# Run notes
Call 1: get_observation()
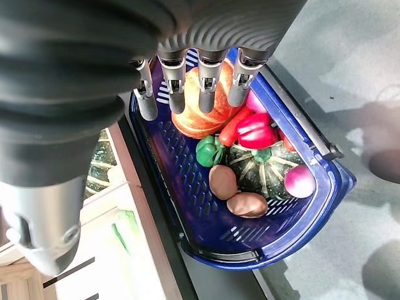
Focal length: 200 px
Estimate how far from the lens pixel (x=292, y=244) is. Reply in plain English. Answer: In camera coordinates, pixel (x=292, y=244) has a depth of 11.3 inches.
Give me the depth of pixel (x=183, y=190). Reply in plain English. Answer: The distance from the camera to pixel (x=183, y=190) comes out to 18.5 inches.
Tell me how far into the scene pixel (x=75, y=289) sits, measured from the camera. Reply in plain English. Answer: The range from the camera to pixel (x=75, y=289) is 19.1 inches.
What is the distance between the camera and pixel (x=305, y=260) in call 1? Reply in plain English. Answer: The photo places pixel (x=305, y=260) in call 1 at a depth of 26.3 inches.
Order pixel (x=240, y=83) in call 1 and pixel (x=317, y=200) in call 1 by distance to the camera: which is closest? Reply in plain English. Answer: Measured from the camera, the closer of pixel (x=240, y=83) in call 1 and pixel (x=317, y=200) in call 1 is pixel (x=240, y=83) in call 1.
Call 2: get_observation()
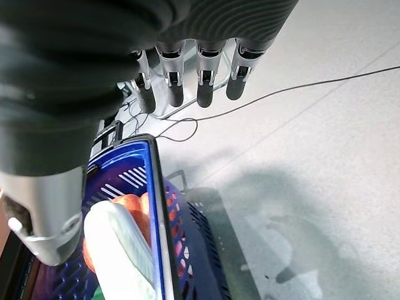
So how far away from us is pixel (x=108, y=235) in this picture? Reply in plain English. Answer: From the viewpoint of this photo, pixel (x=108, y=235) is 11.1 inches away.
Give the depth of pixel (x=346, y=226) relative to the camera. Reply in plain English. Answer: Pixel (x=346, y=226) has a depth from the camera of 16.6 inches.
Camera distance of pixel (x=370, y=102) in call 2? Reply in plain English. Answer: Pixel (x=370, y=102) in call 2 lies at roughly 21.2 inches from the camera.
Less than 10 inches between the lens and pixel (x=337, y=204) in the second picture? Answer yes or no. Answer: no
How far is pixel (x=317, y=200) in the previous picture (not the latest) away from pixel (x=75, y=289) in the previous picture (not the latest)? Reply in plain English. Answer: Pixel (x=317, y=200) in the previous picture (not the latest) and pixel (x=75, y=289) in the previous picture (not the latest) sit about 23.2 inches from each other.
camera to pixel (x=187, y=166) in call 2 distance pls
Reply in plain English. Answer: Measured from the camera, pixel (x=187, y=166) in call 2 is 28.3 inches away.
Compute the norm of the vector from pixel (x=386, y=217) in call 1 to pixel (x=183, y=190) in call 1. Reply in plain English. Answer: The 3D distance between pixel (x=386, y=217) in call 1 and pixel (x=183, y=190) in call 1 comes to 21.2 inches.
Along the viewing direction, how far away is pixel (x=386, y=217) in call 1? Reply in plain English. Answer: The photo places pixel (x=386, y=217) in call 1 at a depth of 21.3 inches.
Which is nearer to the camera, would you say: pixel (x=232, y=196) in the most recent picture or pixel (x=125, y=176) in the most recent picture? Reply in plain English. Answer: Looking at pixel (x=232, y=196) in the most recent picture and pixel (x=125, y=176) in the most recent picture, the camera sits closer to pixel (x=125, y=176) in the most recent picture.
